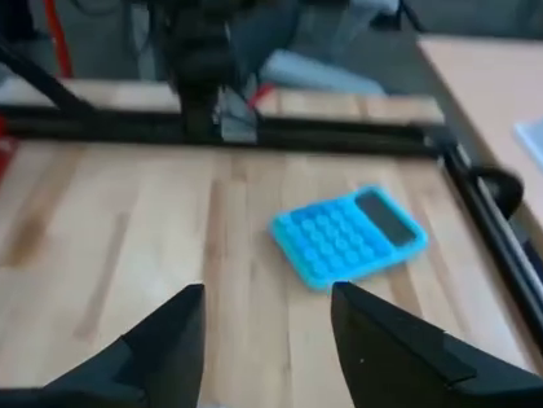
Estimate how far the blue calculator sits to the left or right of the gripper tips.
Should be 11.1 cm to the right.
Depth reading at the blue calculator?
That's 47.0 cm.
